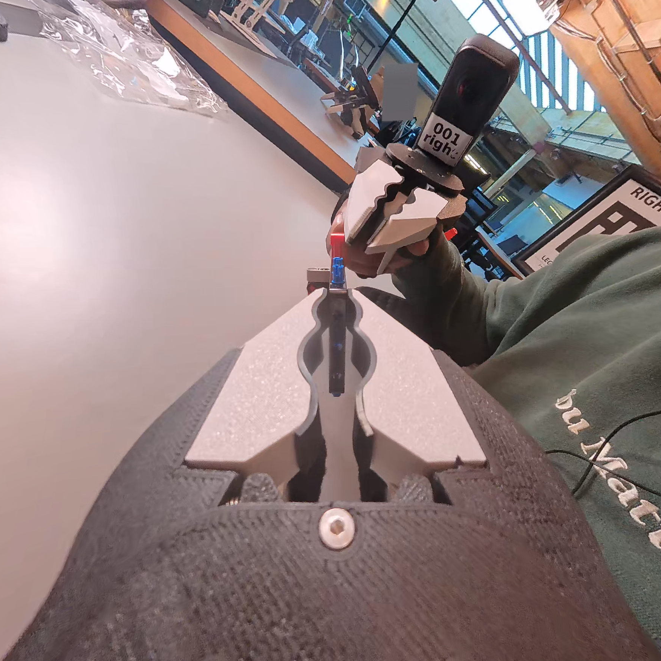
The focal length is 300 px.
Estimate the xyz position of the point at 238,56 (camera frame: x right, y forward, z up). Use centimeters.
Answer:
(-18.4, 59.9, 55.2)

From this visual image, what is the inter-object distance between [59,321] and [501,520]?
8.43 inches

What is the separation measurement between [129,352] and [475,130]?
291 millimetres

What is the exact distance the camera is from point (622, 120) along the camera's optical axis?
156.14 inches

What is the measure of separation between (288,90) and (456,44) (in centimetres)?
563.3

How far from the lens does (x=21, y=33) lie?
30.8cm

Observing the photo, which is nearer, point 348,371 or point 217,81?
point 348,371

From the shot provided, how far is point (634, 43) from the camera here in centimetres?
333.1

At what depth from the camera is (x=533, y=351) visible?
28.9 centimetres

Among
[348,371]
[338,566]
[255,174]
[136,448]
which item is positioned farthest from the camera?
[255,174]

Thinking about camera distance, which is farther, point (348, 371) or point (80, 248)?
point (348, 371)

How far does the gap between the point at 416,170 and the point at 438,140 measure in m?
0.05

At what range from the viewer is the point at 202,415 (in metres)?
0.07

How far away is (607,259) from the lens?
305mm

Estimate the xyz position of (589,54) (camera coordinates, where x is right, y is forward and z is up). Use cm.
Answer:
(333.7, 369.2, 356.5)

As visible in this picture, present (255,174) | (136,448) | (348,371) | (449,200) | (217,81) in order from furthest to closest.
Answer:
(217,81) → (255,174) → (348,371) → (449,200) → (136,448)

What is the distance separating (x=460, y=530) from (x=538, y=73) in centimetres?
695.0

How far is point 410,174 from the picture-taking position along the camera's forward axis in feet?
0.77

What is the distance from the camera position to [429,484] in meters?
0.06

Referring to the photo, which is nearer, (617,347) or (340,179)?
(617,347)

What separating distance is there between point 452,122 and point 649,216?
0.71 metres

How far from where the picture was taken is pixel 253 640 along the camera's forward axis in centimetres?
4.1

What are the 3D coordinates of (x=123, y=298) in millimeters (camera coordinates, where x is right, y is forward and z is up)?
(-134, 200, 21)
